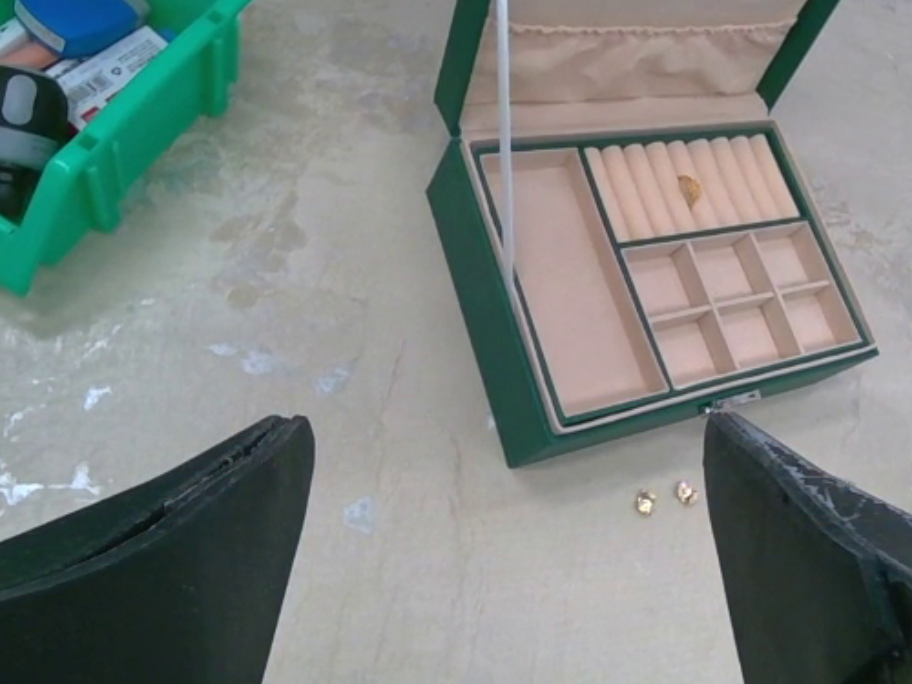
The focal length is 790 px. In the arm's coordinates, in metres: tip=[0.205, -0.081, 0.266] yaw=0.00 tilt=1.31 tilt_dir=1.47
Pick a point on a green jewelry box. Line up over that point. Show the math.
Green jewelry box: pixel (672, 310)
Going straight down, the gripper lands at: (330, 582)
Error right in the picture ≈ 0.166 m
Error up in the picture ≈ 0.148 m
Picture right, in the arm's axes = (cos(yaw), sin(yaw)) = (cos(0.00), sin(0.00)) = (1.000, 0.000)
Picture up, in the arm's axes = (-sin(yaw), cos(yaw)) = (0.000, 1.000)
Move = error right × picture right + error up × picture up = 0.166 × (1.000, 0.000) + 0.148 × (0.000, 1.000) = (0.166, 0.148) m
Goal = tip + move = (0.205, -0.081) + (0.166, 0.148) = (0.371, 0.067) m
Distance to move = √(0.166² + 0.148²) = 0.222 m
Lined up already (within 0.02 m)? 0.222 ≥ 0.02, so no
